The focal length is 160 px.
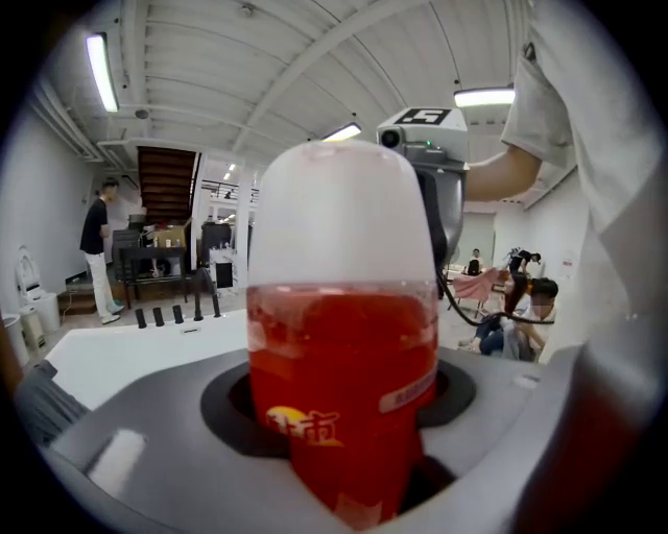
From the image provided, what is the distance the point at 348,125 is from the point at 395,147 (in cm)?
227.2

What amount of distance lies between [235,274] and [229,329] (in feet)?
6.71

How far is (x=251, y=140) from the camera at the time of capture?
2.27 metres

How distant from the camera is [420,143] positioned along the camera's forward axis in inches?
4.48

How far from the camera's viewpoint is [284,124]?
1933 millimetres

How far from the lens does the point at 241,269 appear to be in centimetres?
278.6

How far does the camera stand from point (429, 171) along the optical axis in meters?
0.11

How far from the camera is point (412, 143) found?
11.6 centimetres

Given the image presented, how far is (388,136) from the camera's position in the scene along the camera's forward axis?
0.392ft

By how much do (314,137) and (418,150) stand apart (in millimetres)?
3083

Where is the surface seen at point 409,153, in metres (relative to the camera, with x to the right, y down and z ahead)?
(0.066, -0.101, 0.117)

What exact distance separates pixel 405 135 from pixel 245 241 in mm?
3274

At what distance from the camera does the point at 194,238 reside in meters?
2.36

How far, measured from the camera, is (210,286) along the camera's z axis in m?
0.55

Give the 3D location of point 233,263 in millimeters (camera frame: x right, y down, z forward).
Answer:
(-1719, -35, 2355)

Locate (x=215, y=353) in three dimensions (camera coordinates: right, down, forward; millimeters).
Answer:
(-617, 450, 626)
